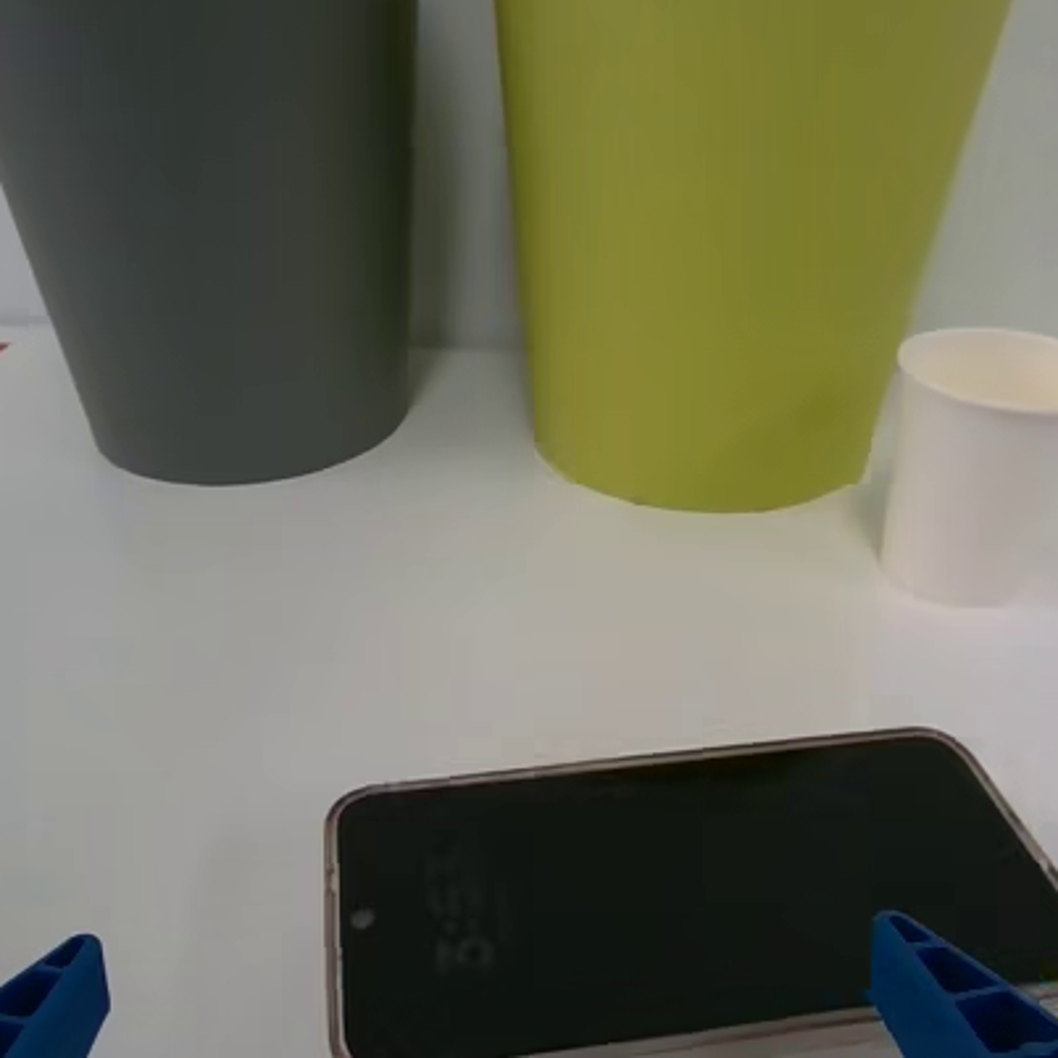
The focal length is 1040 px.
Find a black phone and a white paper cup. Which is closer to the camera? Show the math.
Black phone: at (688, 904), depth: about 22.6 cm
White paper cup: at (993, 467), depth: about 33.6 cm
Depths: 22.6 < 33.6
Closer: black phone
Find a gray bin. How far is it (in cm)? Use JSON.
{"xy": [190, 180], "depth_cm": 37.9}
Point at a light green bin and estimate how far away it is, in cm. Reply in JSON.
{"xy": [743, 180], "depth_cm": 34.7}
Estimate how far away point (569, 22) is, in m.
0.339
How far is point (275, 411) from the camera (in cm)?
44.9
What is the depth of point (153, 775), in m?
0.316
